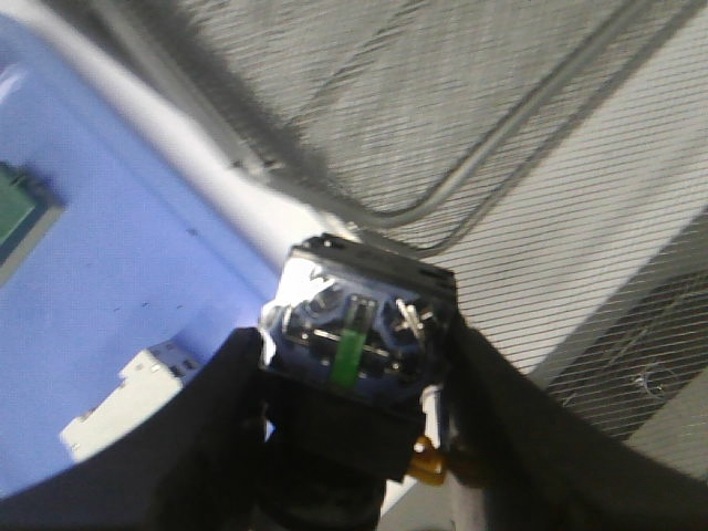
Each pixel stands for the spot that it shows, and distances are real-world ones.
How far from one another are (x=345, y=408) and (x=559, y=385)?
259mm

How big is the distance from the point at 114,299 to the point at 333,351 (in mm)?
298

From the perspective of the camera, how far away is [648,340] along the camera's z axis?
0.318 metres

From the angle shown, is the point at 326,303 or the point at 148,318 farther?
the point at 148,318

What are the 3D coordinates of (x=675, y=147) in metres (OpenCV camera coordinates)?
(0.187, -0.054, 0.319)

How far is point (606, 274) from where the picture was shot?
0.324 m

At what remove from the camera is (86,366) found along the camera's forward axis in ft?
1.188

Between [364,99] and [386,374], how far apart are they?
0.867 feet

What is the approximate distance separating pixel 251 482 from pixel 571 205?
280 mm

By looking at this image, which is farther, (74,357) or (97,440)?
(74,357)

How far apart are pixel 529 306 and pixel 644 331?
0.065 meters

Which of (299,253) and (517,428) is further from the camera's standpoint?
(299,253)

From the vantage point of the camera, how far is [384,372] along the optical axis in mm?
105

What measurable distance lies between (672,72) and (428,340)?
0.298m

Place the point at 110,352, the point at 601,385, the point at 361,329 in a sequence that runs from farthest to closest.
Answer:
the point at 110,352
the point at 601,385
the point at 361,329

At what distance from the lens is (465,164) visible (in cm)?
18.6

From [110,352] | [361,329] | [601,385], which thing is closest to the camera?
[361,329]

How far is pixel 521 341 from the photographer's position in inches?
13.08

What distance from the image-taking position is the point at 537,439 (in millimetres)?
73

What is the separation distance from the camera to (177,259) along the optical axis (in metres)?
0.356

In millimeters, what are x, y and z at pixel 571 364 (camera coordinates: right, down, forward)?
(129, 74, 326)

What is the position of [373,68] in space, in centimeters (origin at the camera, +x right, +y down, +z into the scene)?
(1.2, -10.8, 34.0)

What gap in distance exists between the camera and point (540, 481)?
0.216 feet
